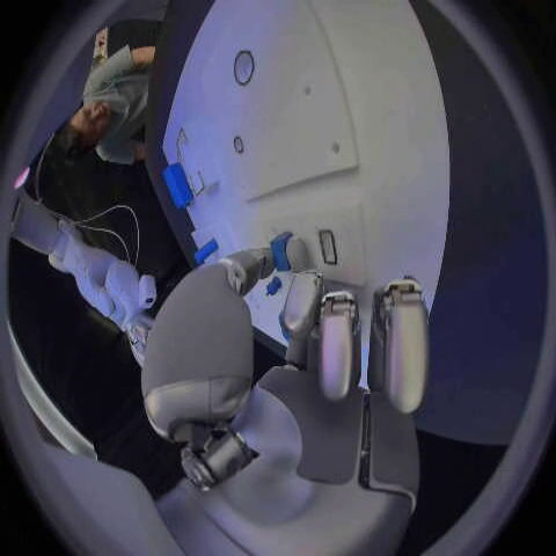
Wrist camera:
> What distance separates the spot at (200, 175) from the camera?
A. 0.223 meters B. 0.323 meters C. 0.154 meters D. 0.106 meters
C
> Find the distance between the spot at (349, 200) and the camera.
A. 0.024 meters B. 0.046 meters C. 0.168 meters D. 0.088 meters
D
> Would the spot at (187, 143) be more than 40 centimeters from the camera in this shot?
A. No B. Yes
A
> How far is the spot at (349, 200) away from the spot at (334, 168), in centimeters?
1.9 centimeters
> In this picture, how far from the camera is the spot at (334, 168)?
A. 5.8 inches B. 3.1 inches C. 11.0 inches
B
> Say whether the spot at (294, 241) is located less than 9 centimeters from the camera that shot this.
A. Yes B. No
B
